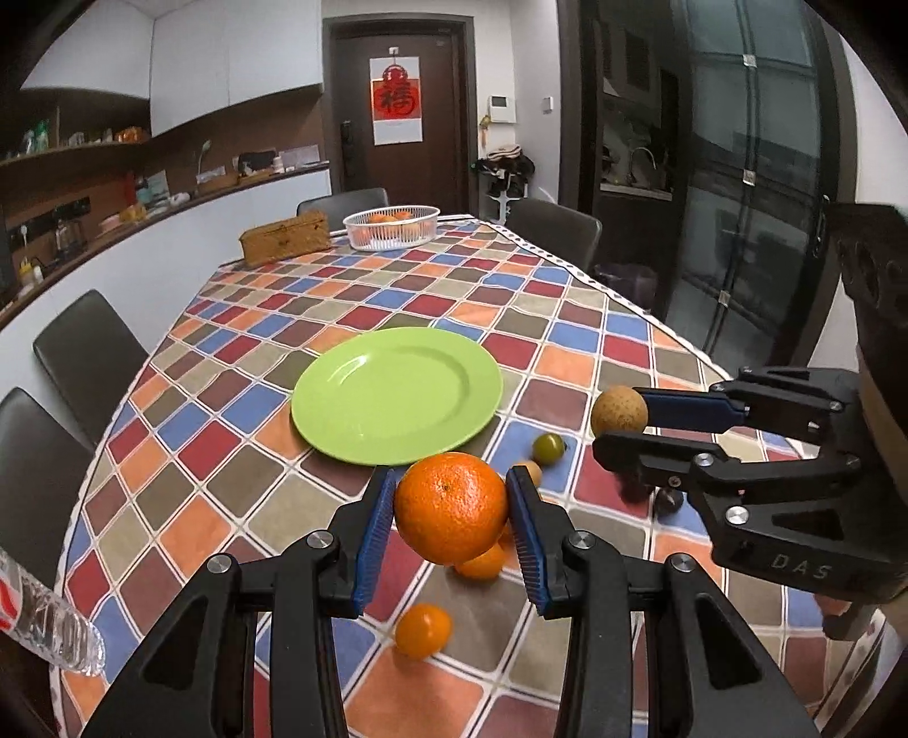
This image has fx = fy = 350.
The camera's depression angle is 36°.
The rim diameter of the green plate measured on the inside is 19 cm.
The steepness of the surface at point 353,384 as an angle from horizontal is 6°.
